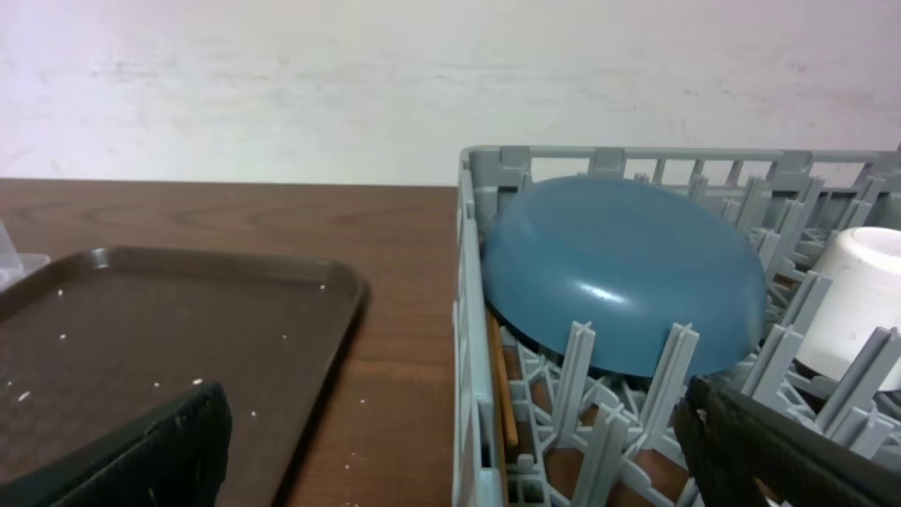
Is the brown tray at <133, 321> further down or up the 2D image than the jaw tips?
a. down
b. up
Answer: b.
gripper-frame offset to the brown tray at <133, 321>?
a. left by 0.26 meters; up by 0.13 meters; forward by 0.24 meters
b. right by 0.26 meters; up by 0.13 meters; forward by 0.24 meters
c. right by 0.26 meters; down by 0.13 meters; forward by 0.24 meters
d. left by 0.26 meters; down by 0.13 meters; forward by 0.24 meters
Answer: d.
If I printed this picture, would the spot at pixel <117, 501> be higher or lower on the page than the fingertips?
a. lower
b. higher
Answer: a.
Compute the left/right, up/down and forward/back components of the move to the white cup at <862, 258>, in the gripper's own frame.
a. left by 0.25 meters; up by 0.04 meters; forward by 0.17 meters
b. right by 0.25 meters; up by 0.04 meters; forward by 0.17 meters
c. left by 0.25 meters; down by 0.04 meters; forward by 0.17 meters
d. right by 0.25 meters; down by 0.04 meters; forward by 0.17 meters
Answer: d.
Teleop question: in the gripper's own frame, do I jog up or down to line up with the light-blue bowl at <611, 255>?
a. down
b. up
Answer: a.
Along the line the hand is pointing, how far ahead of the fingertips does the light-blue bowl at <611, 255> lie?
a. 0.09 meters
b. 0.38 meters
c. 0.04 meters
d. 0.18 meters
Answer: d.
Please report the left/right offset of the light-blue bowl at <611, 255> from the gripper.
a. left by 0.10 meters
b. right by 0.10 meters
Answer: b.
